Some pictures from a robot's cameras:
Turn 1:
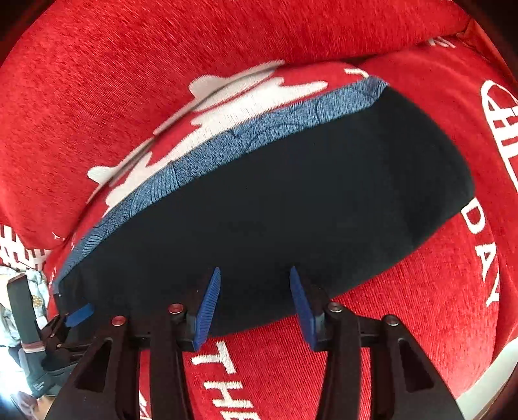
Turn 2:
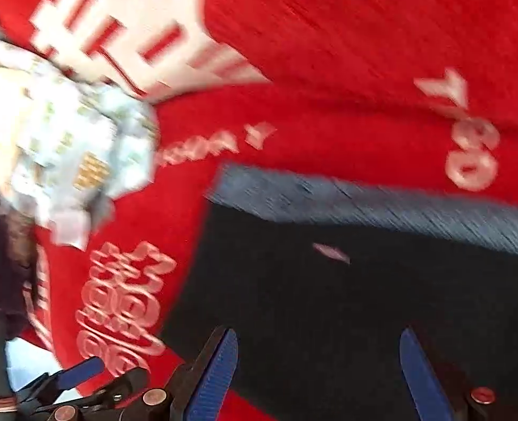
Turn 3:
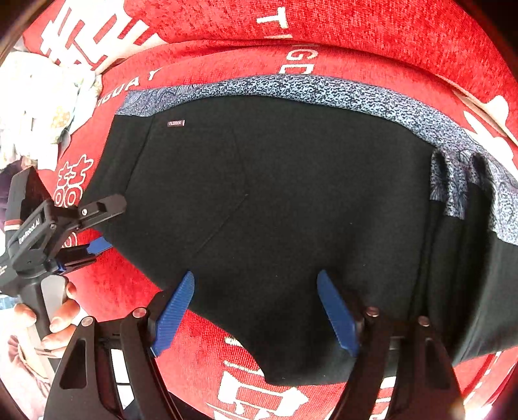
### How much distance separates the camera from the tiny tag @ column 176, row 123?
151 mm.

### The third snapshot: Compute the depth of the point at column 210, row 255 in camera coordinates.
126 mm.

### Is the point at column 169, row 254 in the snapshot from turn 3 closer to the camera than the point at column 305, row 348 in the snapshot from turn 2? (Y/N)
Y.

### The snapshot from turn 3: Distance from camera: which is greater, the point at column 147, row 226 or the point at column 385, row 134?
The point at column 147, row 226.

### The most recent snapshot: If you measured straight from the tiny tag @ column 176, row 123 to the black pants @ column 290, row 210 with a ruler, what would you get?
125 mm.

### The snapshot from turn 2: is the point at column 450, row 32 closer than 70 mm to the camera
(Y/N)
N.

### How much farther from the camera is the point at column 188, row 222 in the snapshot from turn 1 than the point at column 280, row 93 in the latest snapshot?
41 mm.

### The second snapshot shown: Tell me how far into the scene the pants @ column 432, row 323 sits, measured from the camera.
163 mm.

